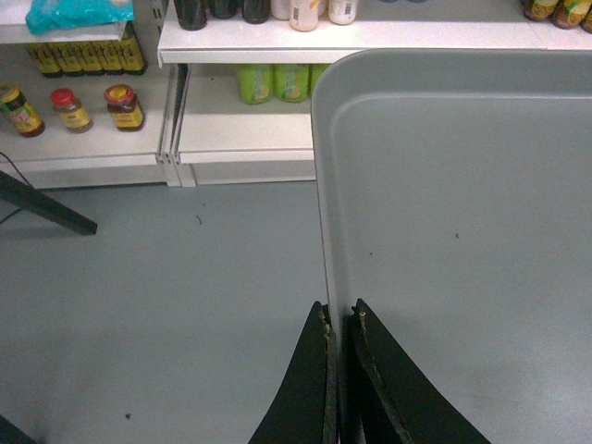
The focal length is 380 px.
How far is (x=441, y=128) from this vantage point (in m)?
0.147

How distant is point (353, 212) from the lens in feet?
0.418

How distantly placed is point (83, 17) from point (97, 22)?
0.025 m

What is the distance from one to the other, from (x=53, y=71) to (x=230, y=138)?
61.1cm

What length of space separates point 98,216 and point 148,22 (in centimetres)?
59.6

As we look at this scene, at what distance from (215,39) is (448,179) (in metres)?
0.859

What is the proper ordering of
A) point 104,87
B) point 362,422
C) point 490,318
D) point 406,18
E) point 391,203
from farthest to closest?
point 104,87 > point 406,18 > point 391,203 > point 490,318 > point 362,422

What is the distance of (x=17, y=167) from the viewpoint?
0.992 metres

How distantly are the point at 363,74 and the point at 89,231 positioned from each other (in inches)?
42.84

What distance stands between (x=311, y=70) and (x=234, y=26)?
0.255 metres

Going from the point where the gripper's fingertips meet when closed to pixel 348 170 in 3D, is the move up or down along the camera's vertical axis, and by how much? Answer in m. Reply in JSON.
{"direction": "up", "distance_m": 0.044}

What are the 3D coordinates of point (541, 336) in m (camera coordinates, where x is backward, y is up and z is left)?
(-0.104, -0.031, -0.068)

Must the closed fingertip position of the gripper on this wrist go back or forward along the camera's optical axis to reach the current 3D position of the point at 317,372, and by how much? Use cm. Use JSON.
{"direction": "back", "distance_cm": 2.9}

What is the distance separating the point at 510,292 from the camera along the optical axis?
11.1 cm

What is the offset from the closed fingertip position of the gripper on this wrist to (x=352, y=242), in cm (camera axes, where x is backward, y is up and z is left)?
(-2.1, 1.8, -0.8)

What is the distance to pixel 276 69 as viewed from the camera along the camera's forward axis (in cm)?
104.0

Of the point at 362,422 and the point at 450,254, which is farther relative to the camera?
the point at 450,254

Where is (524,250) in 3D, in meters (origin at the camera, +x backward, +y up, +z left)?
(-0.120, -0.007, -0.073)

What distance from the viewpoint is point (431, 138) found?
0.475 feet

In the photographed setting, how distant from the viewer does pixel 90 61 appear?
1123 millimetres

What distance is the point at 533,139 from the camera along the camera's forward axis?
14.7 cm

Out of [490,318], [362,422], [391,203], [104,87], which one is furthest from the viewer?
[104,87]

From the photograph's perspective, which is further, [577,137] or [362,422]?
[577,137]

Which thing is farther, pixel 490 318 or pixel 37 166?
pixel 37 166

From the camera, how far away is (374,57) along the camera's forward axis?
0.483ft

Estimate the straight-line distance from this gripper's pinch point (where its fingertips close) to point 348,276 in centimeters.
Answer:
1.7

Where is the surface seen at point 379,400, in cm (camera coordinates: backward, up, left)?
(-7.3, -3.4, -1.6)
